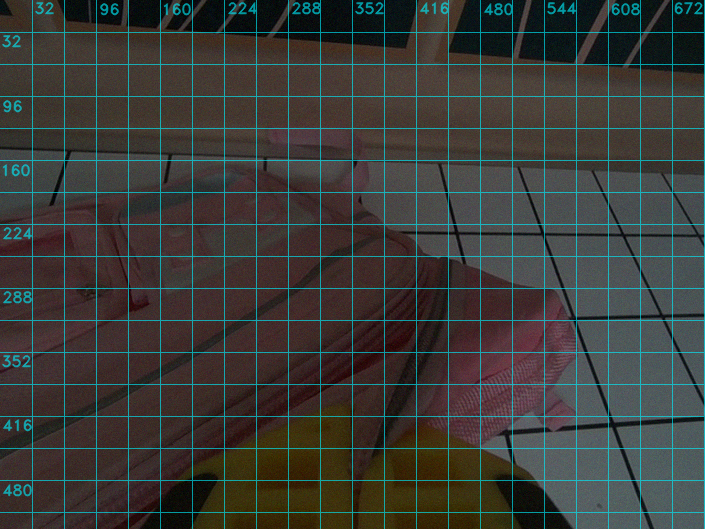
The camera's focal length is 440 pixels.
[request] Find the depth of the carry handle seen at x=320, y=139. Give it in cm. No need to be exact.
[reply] 50
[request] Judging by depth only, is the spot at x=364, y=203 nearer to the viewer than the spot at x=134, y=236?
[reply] No.
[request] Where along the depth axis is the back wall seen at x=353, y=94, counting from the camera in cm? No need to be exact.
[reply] 46
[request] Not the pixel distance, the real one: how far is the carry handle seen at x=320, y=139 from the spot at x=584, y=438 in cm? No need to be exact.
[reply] 39
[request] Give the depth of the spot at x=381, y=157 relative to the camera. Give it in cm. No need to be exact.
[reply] 50
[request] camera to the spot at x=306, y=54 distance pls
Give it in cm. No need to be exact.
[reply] 42
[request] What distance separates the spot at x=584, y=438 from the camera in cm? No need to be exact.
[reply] 36
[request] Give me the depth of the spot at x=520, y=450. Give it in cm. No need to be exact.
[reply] 35
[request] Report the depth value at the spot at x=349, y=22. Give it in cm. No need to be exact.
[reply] 40
